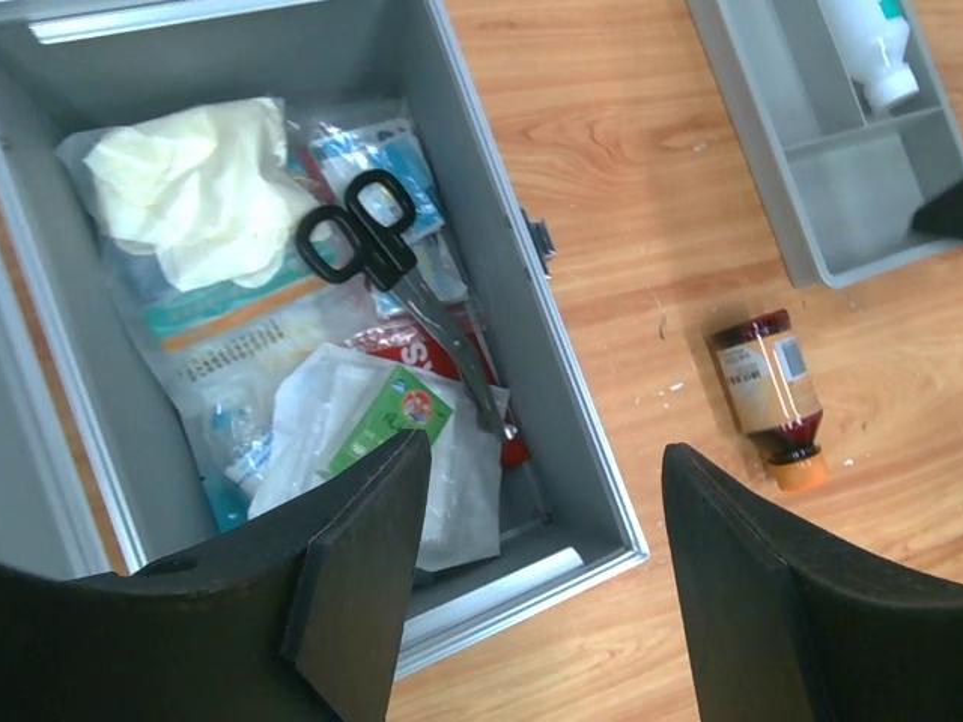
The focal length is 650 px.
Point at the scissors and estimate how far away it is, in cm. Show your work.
Location: (385, 259)
Endpoints: (341, 206), (503, 421)
Apparent span = sqrt((503 - 341)^2 + (421 - 206)^2) = 269 px
Real span: about 12.9 cm
Depth = focal length * real span / apparent span = 650 * 12.9 / 269 = 31.2 cm
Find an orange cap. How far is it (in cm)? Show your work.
Location: (802, 474)
Endpoints: (773, 479), (826, 468)
Apparent span = sqrt((826 - 773)^2 + (479 - 468)^2) = 54 px
Real span: about 2.9 cm
Depth = focal length * real span / apparent span = 650 * 2.9 / 54 = 34.9 cm
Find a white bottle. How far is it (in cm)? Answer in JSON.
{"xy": [864, 48], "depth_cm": 41.1}
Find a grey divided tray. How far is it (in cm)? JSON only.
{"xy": [850, 166], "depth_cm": 43.4}
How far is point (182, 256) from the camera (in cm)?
26.5
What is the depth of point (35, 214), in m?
0.21
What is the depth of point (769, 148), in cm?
38.1
